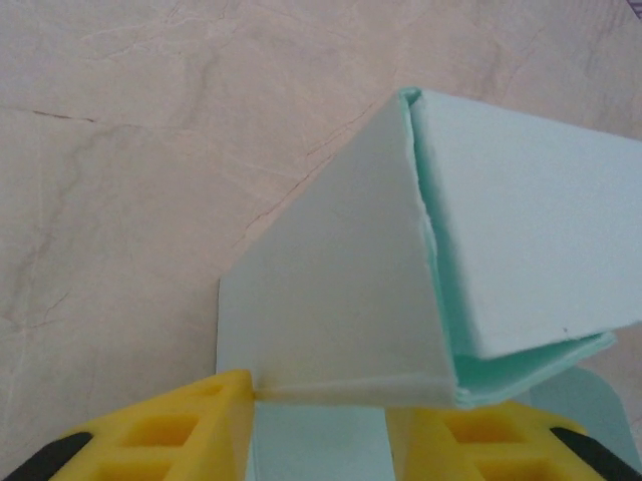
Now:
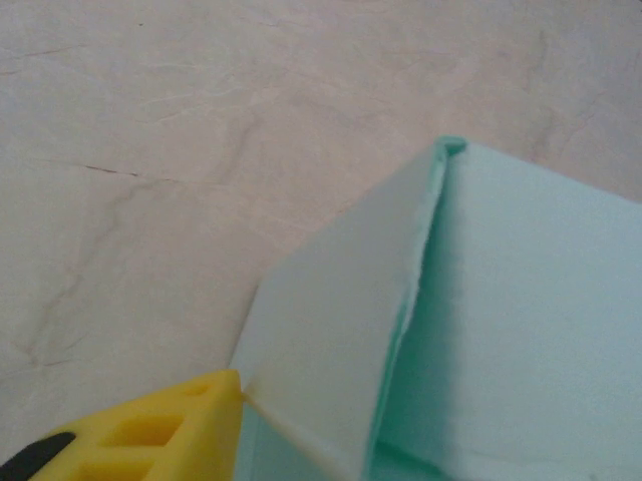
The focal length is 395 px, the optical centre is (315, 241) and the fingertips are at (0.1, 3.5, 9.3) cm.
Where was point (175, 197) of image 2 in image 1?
[139, 144]
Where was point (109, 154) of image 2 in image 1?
[58, 97]
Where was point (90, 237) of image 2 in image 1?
[53, 191]
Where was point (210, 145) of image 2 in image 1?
[169, 85]
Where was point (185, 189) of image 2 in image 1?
[149, 135]
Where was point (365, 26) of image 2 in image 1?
out of view
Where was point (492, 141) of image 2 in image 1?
[445, 78]
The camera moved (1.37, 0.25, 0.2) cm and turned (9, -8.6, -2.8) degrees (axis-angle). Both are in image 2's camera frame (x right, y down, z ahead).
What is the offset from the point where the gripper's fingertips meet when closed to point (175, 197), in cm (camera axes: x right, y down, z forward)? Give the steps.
Same point in image 1: (139, 144)
Lens distortion: small
Without the rotation = (139, 144) rotated by (-9, 8.6, 2.8) degrees = (213, 205)
Shift in x = 213 - 175 = 38 px
Pixels from centre = 213 - 315 = -102 px
Depth = (focal length * move right - pixels from centre * move ahead) / shift = (395 * 1.37 - (-102) * 0.2) / 38 = (541.15 - (-20.4)) / 38 = 561.55 / 38 = 14.8 cm
Right of the camera = (x - centre x) * depth / focal length = (175 - 315) * 14.8 / 395 = -5.2 cm
Down from the camera = (y - centre y) * depth / focal length = (197 - 241) * 14.8 / 395 = -1.6 cm
Offset = (right, down, depth) - fingertips = (-5.2, -1.6, 14.8) - (0.1, 3.5, 9.3) = (-5.3, -5.1, 5.5) cm
If I closed now, would that point be between the fingertips? no
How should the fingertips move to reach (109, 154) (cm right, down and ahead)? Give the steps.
Same point in image 1: (58, 97)
Lens distortion: small
Without the rotation = (58, 97) rotated by (-9, 8.6, 2.8) degrees = (149, 163)
Shift in x = 149 - 109 = 40 px
Pixels from centre = 149 - 315 = -166 px
Depth = (focal length * move right - pixels from centre * move ahead) / shift = (395 * 1.37 - (-166) * 0.2) / 40 = (541.15 - (-33.2)) / 40 = 574.35 / 40 = 14.4 cm
Right of the camera = (x - centre x) * depth / focal length = (109 - 315) * 14.4 / 395 = -7.5 cm
Down from the camera = (y - centre y) * depth / focal length = (154 - 241) * 14.4 / 395 = -3.2 cm
Offset = (right, down, depth) - fingertips = (-7.5, -3.2, 14.4) - (0.1, 3.5, 9.3) = (-7.6, -6.7, 5.1) cm
If I closed now, would that point be between the fingertips? no
